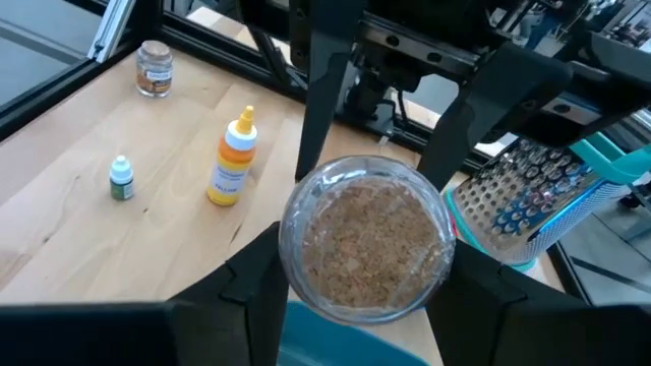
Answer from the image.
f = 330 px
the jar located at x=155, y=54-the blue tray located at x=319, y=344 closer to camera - the blue tray
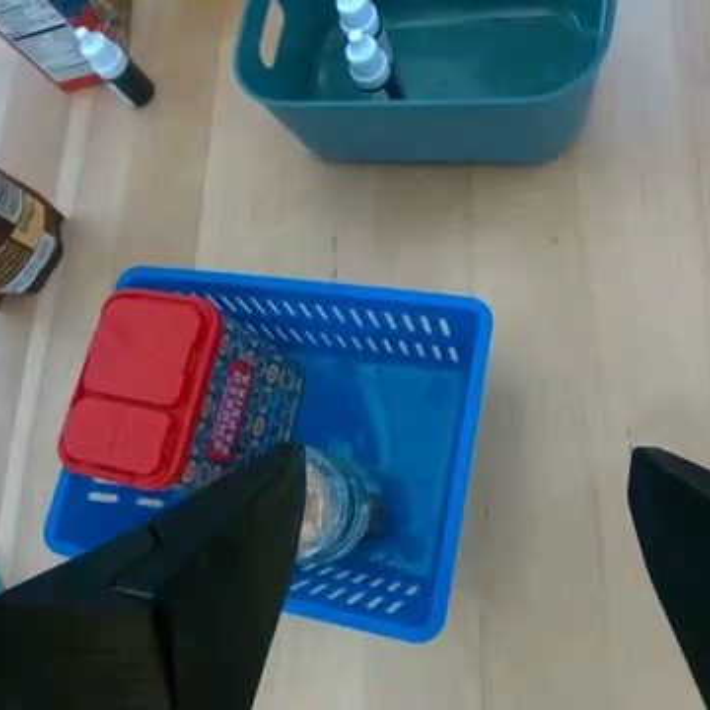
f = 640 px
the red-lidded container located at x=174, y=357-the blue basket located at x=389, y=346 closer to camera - the red-lidded container
